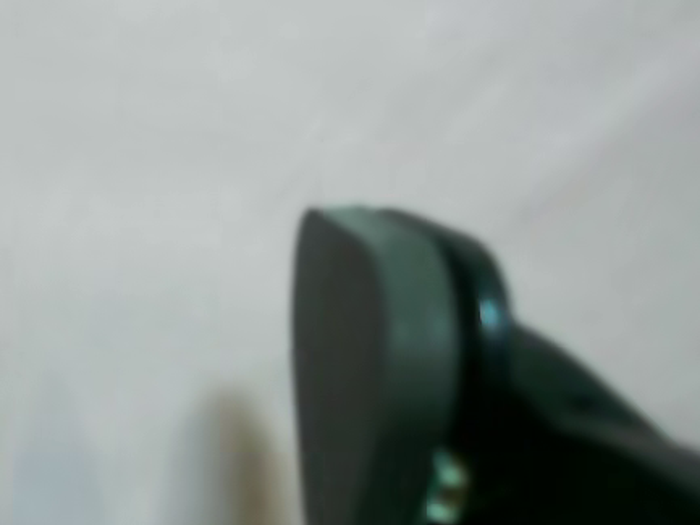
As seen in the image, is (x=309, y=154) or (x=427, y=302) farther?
(x=309, y=154)

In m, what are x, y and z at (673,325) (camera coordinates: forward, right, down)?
(0.203, 0.065, 0.014)

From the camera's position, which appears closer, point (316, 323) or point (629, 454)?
point (629, 454)

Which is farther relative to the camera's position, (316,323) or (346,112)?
(346,112)

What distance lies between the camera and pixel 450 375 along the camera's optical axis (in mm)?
88

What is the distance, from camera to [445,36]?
0.631 feet

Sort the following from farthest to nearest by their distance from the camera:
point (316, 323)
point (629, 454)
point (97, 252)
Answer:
point (97, 252) > point (316, 323) > point (629, 454)

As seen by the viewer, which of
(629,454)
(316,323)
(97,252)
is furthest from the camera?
(97,252)

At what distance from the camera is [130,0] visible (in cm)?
16.4

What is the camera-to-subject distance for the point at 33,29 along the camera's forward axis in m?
0.155

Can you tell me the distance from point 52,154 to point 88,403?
46 mm

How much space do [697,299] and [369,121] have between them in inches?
3.18

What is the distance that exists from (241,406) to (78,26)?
7.7 centimetres

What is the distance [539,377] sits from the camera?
90mm

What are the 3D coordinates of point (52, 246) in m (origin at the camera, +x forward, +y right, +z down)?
(0.151, -0.053, -0.003)

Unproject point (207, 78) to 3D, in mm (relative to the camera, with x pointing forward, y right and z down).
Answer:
(168, -27, -35)

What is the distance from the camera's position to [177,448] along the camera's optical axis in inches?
6.07

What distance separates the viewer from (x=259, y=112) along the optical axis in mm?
172

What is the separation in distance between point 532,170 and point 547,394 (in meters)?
0.114

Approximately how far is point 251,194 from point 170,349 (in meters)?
0.034

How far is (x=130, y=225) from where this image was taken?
0.157 metres

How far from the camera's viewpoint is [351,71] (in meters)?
0.182
